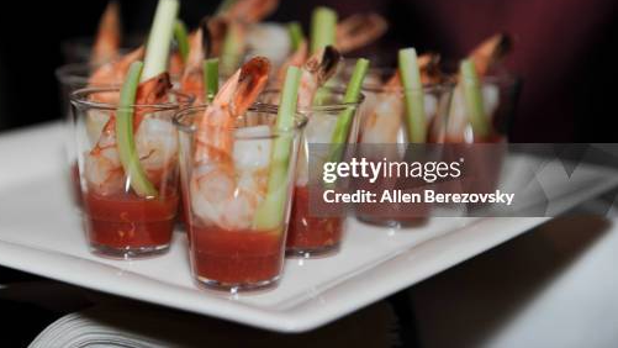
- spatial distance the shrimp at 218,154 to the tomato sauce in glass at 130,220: 2.4 inches
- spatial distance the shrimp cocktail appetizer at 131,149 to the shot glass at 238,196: 2.1 inches
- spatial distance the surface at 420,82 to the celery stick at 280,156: 4.3 inches
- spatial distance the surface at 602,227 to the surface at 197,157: 7.5 inches
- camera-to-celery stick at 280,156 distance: 20.0 inches
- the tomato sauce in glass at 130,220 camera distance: 21.8 inches
